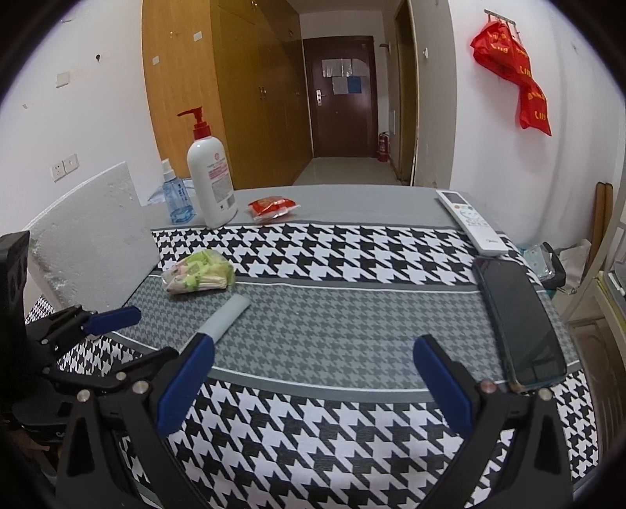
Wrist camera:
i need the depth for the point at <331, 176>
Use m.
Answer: 2.750 m
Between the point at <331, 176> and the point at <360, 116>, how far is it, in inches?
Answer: 50.1 in
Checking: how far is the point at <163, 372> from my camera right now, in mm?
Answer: 72 mm
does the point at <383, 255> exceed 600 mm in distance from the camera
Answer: no
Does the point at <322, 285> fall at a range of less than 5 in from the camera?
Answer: no
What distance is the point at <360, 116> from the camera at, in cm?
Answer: 301.0 cm
